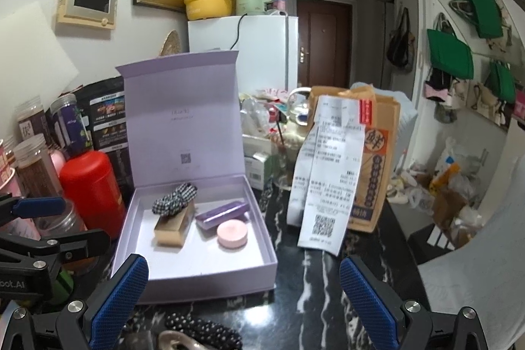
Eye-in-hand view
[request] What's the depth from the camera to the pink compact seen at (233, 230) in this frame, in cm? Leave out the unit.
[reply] 37.5
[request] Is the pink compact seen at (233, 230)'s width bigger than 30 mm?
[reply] Yes.
